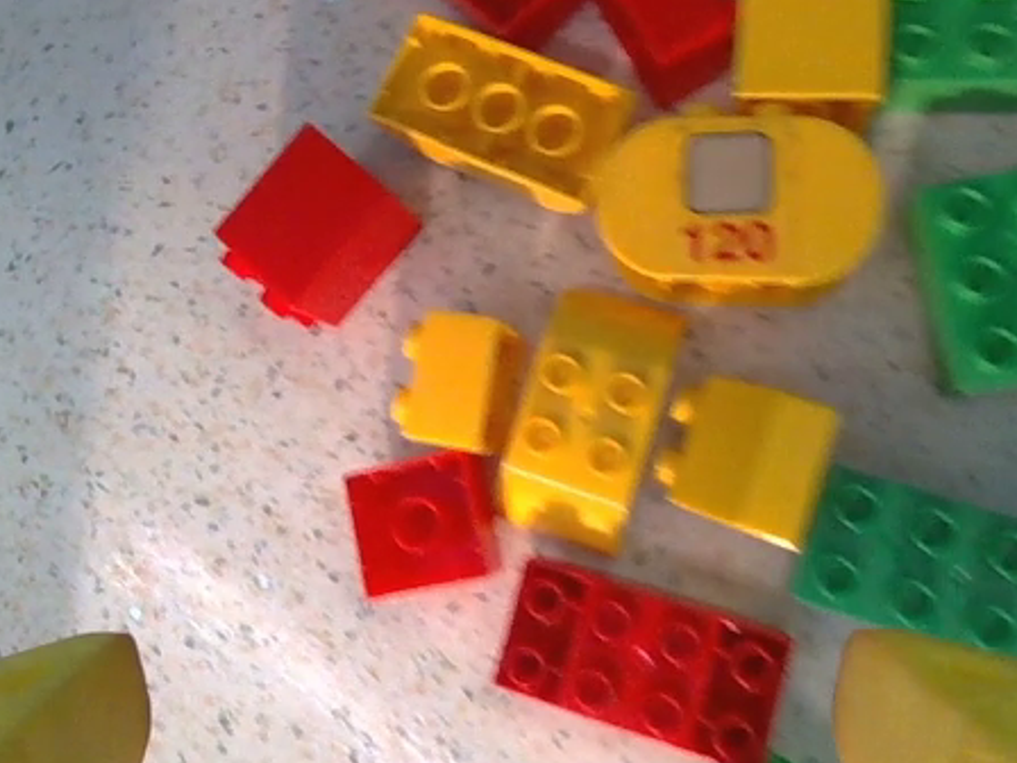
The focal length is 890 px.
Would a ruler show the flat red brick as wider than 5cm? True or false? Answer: false
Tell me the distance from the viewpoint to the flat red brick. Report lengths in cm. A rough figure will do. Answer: Looks like 20cm.
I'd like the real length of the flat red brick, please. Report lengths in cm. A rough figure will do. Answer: 6cm, roughly.
